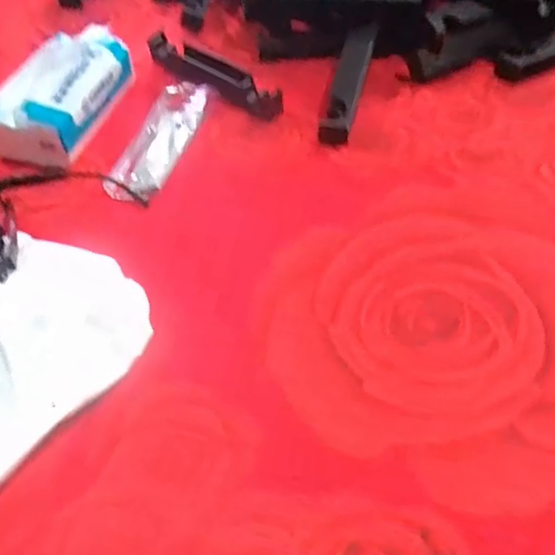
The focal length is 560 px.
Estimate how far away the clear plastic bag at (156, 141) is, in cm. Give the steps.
Endpoints: (198, 85), (123, 201)
Physical size: about 13.7 cm
Size in pixels = sqrt((198 - 123)^2 + (201 - 85)^2) = 138 px
Distance = focal length * physical size / size in pixels = 560 * 13.7 / 138 = 55.6 cm
